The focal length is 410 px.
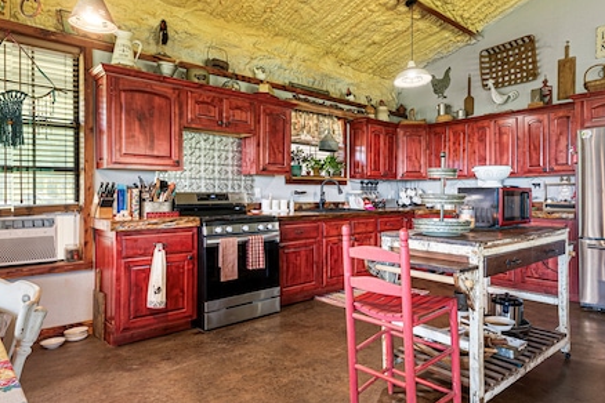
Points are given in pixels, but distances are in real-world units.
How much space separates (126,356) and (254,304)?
1193 mm

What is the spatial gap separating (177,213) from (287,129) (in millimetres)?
1725

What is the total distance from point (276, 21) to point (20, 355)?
178 inches

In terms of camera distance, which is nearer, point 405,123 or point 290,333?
point 290,333

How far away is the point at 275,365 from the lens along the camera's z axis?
3.02 metres

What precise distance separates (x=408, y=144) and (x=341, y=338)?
3.79m

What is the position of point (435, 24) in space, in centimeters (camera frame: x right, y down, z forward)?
(195, -258, 567)

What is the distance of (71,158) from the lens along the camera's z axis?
4.01 meters

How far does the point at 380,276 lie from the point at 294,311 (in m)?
2.03

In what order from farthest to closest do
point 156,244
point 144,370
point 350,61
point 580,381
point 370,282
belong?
point 350,61 → point 156,244 → point 144,370 → point 580,381 → point 370,282

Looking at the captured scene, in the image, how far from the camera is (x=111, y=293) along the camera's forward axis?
3593mm

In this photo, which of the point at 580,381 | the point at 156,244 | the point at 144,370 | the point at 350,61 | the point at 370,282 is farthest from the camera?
the point at 350,61

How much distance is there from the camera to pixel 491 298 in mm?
3036

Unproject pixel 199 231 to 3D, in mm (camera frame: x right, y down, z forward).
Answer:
(-915, 269, 3883)

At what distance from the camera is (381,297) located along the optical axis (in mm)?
2304

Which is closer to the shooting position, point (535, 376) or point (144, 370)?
point (535, 376)

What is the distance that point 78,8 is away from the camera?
2.54 meters

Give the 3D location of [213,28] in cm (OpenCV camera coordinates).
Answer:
(-99, -199, 479)

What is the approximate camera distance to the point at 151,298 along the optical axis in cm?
356

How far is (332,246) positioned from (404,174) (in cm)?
213

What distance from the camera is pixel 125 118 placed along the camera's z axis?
3833 millimetres

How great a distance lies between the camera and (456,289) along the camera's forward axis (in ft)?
6.69

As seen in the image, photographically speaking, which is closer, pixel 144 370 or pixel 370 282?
pixel 370 282
